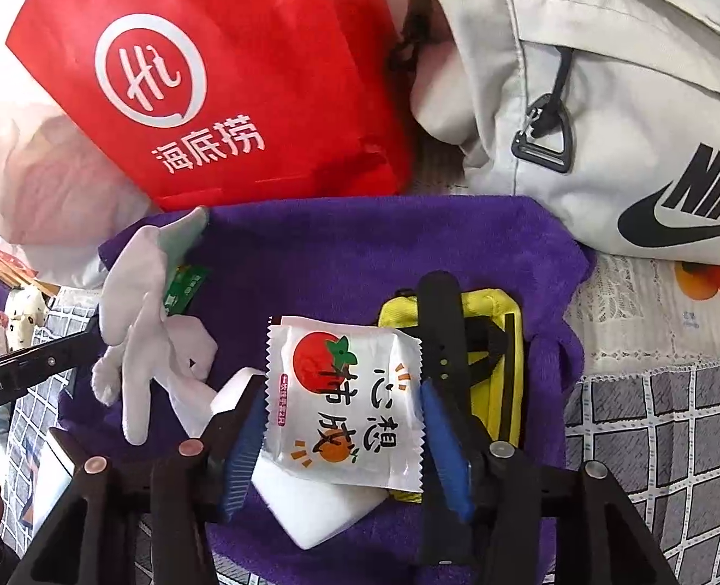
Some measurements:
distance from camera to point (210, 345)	209 millimetres
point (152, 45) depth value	117 millimetres
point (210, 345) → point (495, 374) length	176 millimetres
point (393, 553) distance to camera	125 millimetres
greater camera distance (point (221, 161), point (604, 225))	point (221, 161)
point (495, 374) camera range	140 millimetres
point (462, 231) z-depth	177 millimetres
